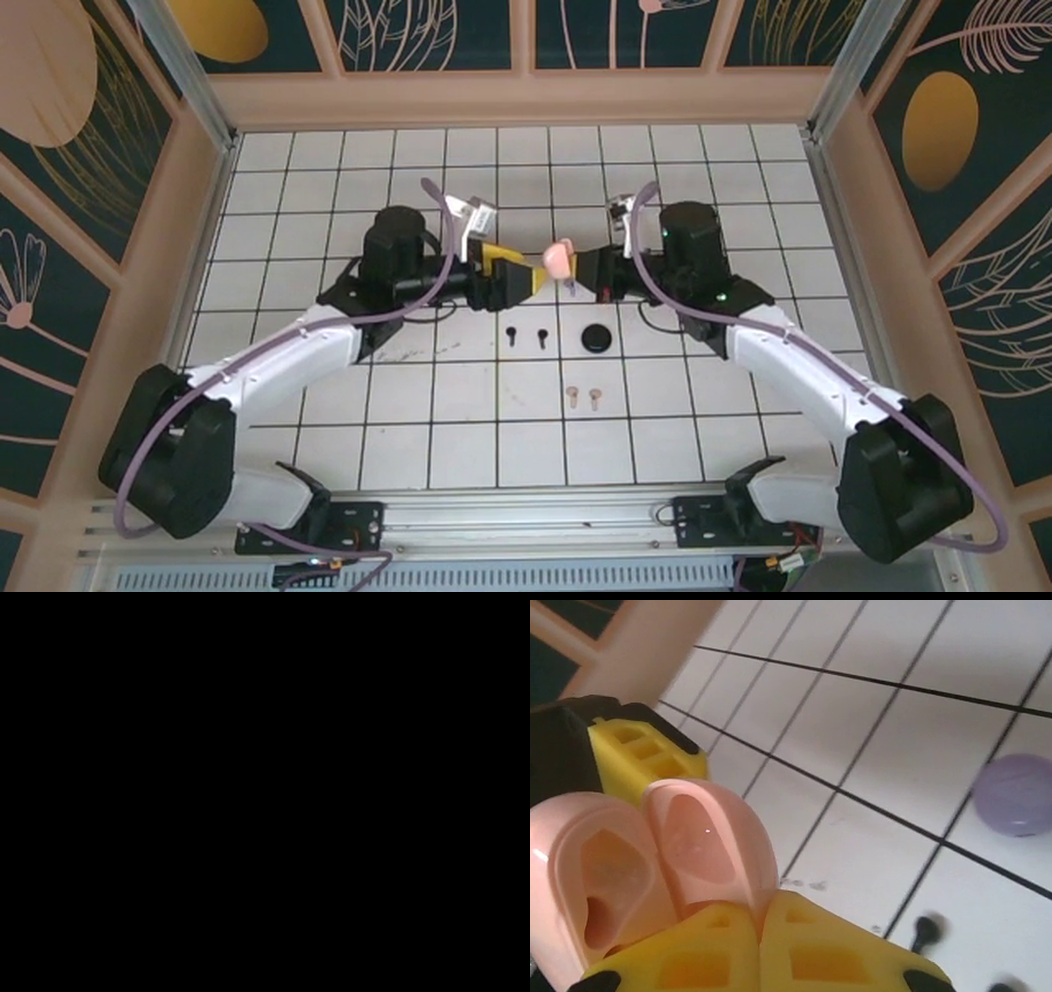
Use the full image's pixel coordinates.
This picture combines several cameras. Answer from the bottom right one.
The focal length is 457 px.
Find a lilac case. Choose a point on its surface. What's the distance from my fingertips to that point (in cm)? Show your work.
Where the fingertips would meet: pixel (759, 922), depth ~ 9.3 cm
Lilac case: pixel (1023, 795), depth ~ 24.7 cm
Forward = object depth - fingertip depth = 24.7 - 9.3 = 15.4 cm
Right of the fingertips ~ 14.8 cm
Down from the fingertips ~ -1.2 cm
Total distance = sqrt(forward**2 + right**2 + down**2) = sqrt(15.4**2 + 14.8**2 + (-1.2)**2) = 21.4 cm
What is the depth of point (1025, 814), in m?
0.243
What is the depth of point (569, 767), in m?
0.162
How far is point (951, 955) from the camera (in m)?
0.254
